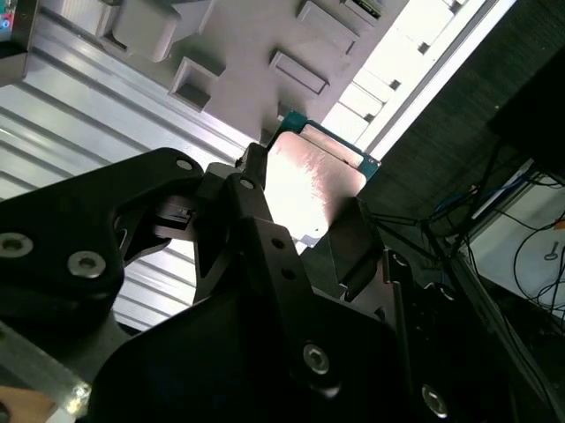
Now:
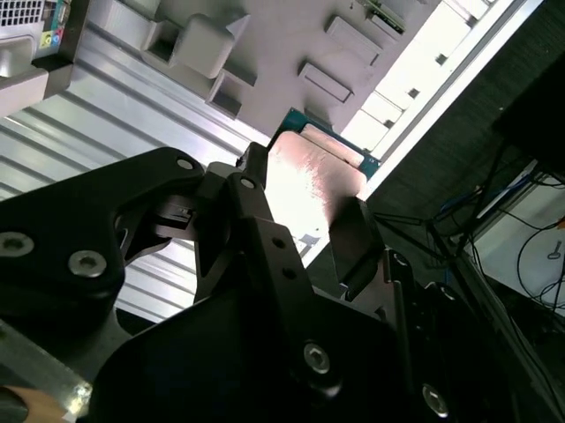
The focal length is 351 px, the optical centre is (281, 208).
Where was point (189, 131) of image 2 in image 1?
[159, 126]
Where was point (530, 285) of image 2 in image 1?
[526, 287]
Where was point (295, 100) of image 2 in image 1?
[267, 92]
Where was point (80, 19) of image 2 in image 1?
[32, 3]
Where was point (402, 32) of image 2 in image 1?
[378, 16]
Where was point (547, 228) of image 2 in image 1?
[544, 229]
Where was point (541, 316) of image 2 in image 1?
[538, 318]
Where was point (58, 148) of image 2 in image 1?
[20, 144]
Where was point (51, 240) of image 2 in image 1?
on the gripper
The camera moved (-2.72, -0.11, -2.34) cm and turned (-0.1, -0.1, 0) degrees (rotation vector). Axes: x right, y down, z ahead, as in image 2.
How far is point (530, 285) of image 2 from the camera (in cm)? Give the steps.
Match in image 1: (526, 287)
Lens distortion: small
Corrected for the turn = (526, 287) rotated by (0.1, 0.1, 0) degrees = (527, 286)
Disparity in x = 527 - 530 = -3 px, too small to triangulate
Depth ≈ 144.4 cm
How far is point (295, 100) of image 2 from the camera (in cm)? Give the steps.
Match in image 1: (267, 92)
Lens distortion: small
Corrected for the turn = (267, 92) rotated by (0.1, 0.1, 0) degrees = (268, 91)
Disparity in x = 268 - 295 = -27 px
Pixels from centre = 268 - 281 = -13 px
Depth = (focal length · move right - pixels from centre · move ahead) / disparity = (351 · (-2.72) - (-13) · (-2.34)) / (-27) = (-954.72 - 30.42) / (-27) = -985.14 / (-27) = 36.5 cm
